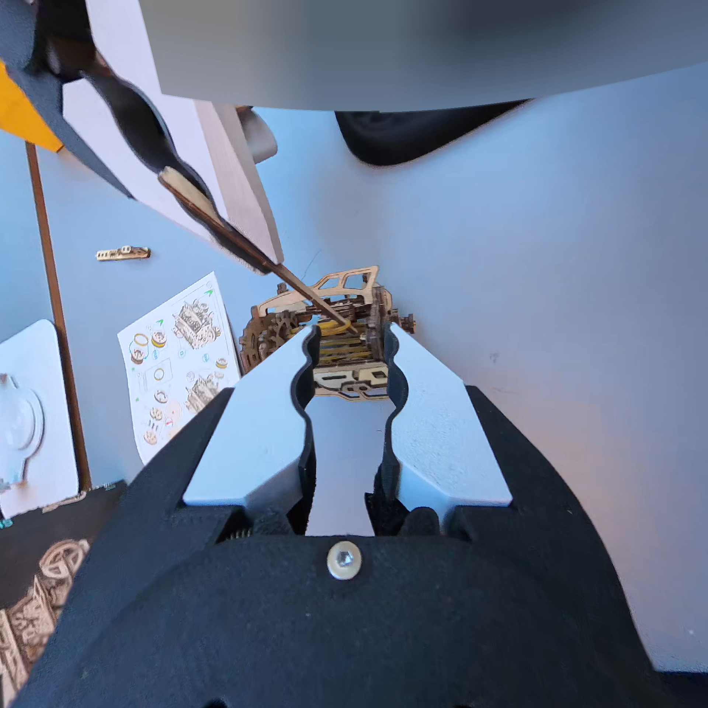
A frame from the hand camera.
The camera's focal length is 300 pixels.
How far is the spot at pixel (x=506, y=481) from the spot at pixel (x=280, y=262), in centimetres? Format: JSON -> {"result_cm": 11.5}
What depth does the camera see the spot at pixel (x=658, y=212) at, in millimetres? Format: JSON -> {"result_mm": 163}
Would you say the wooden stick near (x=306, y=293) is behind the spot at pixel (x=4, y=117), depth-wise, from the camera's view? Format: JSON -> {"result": false}
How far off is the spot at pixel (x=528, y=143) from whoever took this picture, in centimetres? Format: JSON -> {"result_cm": 18.6}
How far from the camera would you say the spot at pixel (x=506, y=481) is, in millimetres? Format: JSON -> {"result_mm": 66}
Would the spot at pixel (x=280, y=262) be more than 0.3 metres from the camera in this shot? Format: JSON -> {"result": false}
